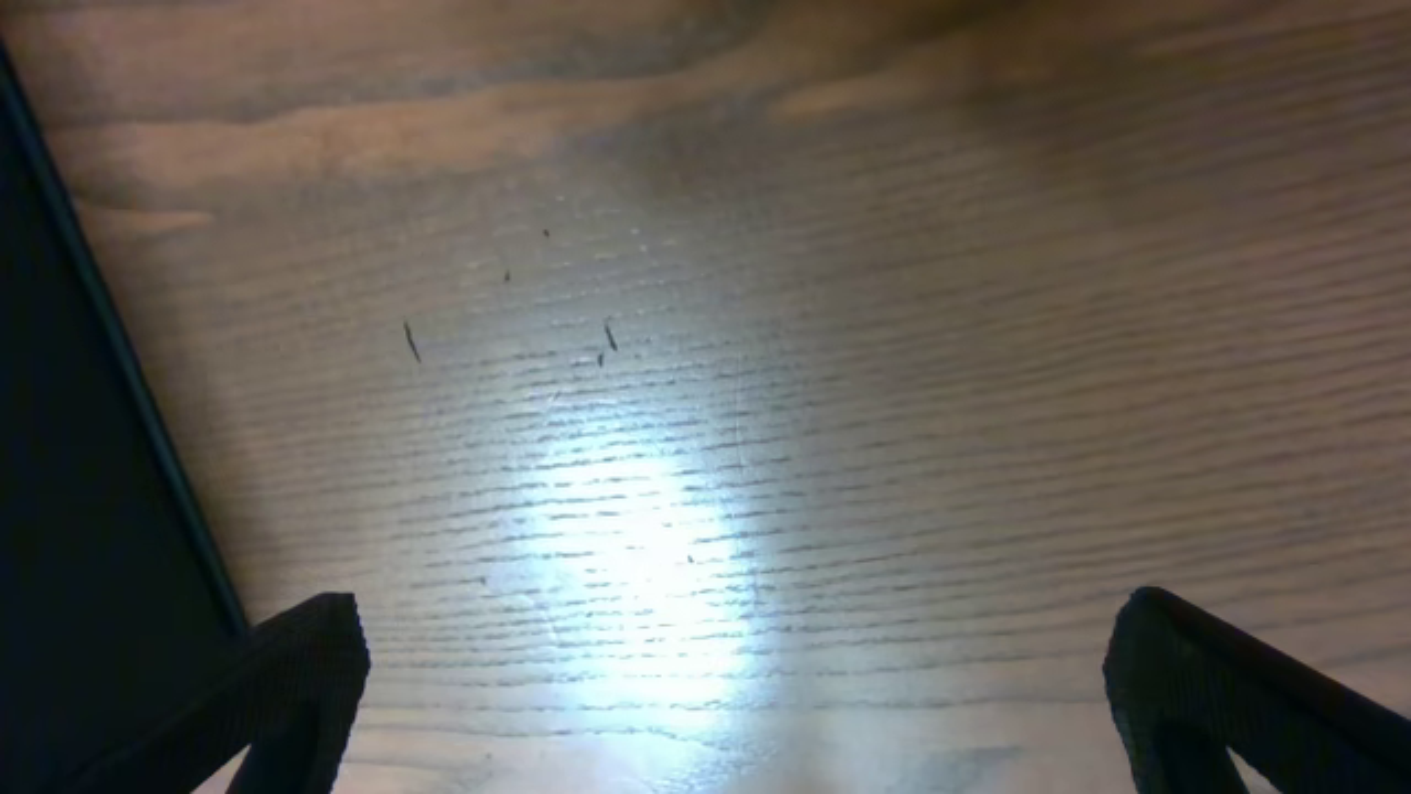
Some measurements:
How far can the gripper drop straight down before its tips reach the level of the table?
9 cm

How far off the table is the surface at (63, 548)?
4 cm

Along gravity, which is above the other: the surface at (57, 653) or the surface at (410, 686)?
The surface at (57, 653)

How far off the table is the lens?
17 cm

